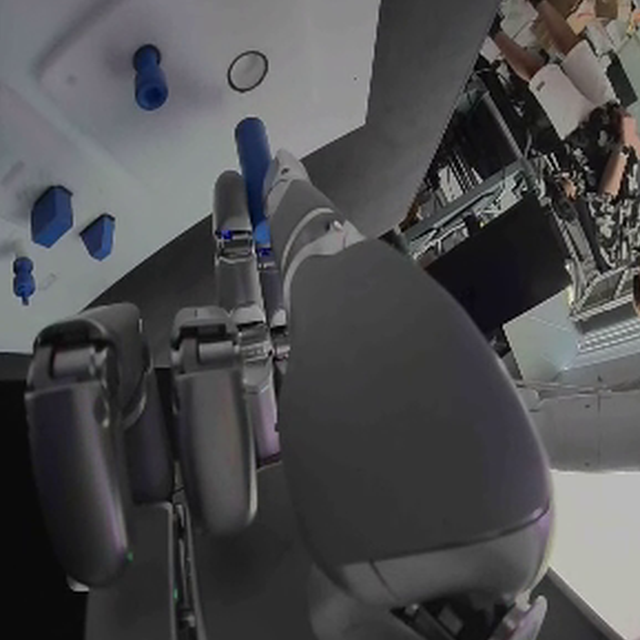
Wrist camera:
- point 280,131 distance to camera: 18.5 cm.
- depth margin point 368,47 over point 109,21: 8.3 cm.
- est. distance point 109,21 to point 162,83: 3.0 cm.
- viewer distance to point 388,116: 24.4 cm.
